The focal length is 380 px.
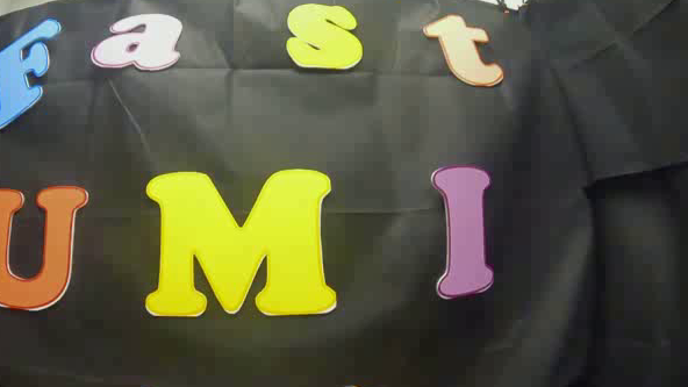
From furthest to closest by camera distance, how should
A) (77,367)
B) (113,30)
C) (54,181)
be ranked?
(113,30) > (54,181) > (77,367)

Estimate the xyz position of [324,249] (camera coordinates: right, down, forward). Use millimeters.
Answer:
(-34, 119, 698)

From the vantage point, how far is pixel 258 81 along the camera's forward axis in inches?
32.01

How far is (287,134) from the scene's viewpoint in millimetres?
776

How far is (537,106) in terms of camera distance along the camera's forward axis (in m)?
0.954

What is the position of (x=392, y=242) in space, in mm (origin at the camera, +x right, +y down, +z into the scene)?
(98, 107, 732)

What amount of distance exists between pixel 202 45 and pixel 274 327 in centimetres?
75.2

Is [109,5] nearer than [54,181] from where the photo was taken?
No

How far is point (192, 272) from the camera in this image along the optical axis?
63.2cm

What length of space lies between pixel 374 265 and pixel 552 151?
0.628 meters

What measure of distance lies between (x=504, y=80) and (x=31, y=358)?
1410 mm

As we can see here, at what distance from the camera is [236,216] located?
2.252 ft

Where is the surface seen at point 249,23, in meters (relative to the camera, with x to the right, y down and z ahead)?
(-0.217, -0.509, 0.862)

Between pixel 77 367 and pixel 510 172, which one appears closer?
pixel 77 367

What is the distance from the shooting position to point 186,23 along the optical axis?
2.696ft

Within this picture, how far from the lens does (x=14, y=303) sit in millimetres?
516

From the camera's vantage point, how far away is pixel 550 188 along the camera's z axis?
0.866m

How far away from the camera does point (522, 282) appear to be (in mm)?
775

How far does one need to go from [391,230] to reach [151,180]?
49.3 centimetres

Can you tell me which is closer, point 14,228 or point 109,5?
point 14,228

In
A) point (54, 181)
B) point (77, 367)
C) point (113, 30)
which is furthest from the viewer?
point (113, 30)

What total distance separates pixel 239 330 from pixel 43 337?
0.418 m

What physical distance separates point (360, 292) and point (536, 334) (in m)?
0.464
